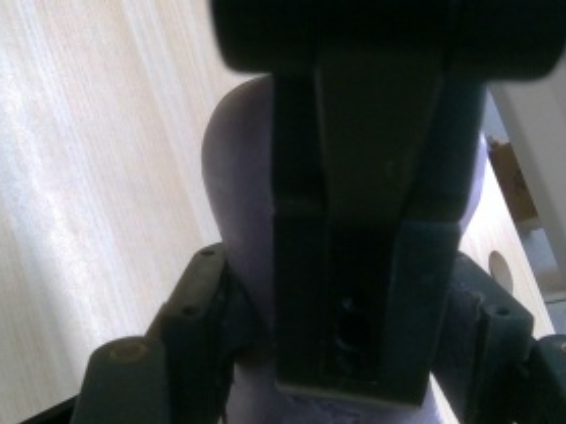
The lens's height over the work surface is 18.5 centimetres.
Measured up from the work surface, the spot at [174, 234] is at 0.0 centimetres.
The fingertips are 11.0 centimetres off the work surface.
